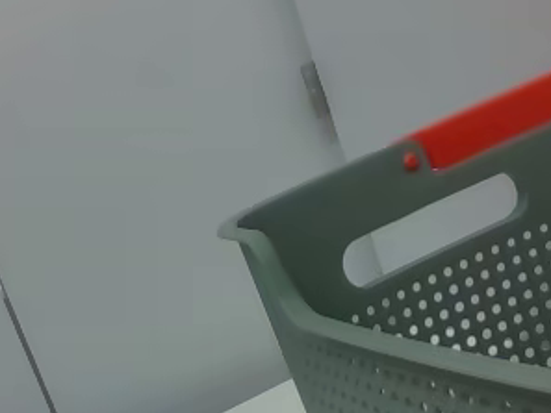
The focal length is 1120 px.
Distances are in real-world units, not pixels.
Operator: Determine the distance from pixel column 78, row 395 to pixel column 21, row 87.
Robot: 24.8 centimeters.
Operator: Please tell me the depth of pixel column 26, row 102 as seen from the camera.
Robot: 85.2 centimeters.
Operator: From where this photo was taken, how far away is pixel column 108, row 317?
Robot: 89.2 centimeters.
